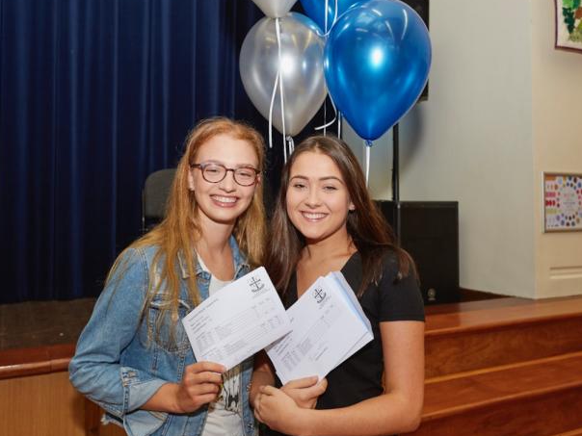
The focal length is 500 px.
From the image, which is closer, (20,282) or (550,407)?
(550,407)

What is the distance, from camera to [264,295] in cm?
88

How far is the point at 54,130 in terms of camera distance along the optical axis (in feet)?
10.4

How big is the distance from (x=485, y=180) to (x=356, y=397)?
8.48 ft

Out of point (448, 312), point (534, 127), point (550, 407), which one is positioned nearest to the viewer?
point (550, 407)

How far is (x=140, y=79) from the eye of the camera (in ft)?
11.2

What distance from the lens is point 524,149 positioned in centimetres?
303

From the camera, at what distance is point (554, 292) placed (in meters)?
3.03

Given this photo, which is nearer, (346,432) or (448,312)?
(346,432)

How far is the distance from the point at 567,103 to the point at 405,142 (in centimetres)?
107

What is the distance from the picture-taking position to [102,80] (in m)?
3.29

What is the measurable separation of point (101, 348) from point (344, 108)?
1330 mm

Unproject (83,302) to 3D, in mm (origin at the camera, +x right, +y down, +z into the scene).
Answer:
(-1315, 537, 3144)

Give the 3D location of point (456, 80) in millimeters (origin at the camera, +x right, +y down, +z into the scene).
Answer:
(1108, -925, 3397)

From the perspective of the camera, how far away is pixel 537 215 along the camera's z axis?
2999 mm

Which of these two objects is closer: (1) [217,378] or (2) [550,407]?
(1) [217,378]

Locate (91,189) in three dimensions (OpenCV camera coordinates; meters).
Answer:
(-1.33, -0.19, 3.30)

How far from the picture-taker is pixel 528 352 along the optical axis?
2.30 metres

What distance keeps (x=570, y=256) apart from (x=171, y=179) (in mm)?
2442

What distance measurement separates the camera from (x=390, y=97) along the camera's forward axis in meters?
1.83

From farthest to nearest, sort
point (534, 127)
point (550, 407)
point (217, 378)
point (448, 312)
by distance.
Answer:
point (534, 127) → point (448, 312) → point (550, 407) → point (217, 378)

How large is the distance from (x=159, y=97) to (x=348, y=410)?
302cm

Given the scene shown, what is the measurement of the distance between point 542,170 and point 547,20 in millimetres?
915
